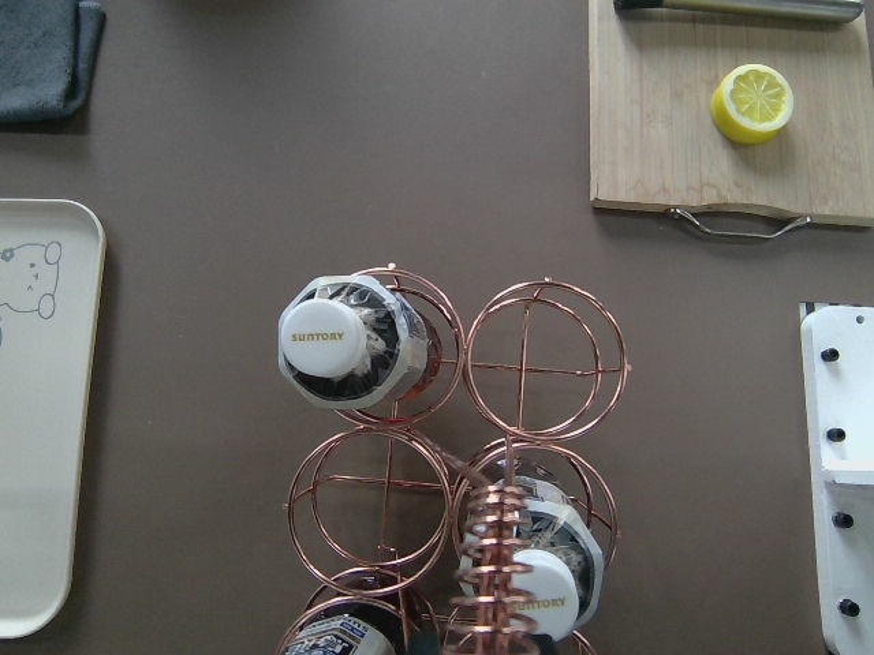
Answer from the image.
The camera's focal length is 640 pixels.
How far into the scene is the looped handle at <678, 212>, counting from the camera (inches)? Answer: It's 19.7 in away.
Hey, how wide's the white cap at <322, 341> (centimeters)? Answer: Around 3.8 cm, I'd say.
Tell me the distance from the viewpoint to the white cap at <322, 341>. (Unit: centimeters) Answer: Depth: 27.8 cm.
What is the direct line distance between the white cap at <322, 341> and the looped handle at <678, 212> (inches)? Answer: Best guess: 13.5 in.
